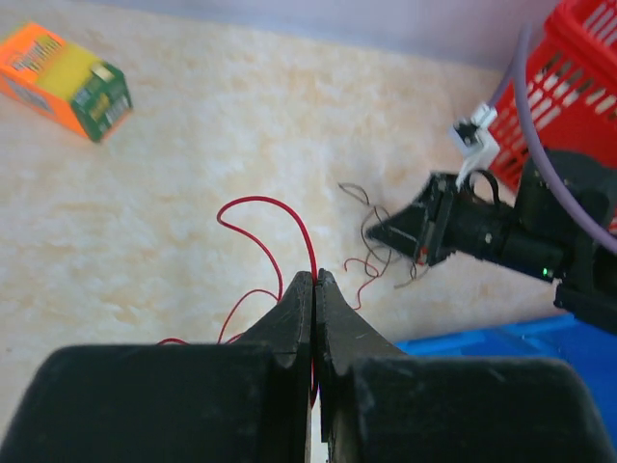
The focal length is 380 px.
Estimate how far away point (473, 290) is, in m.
0.528
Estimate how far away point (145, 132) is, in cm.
49.2
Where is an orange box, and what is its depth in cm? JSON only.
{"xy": [63, 78], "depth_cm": 41.6}
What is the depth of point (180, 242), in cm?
45.2
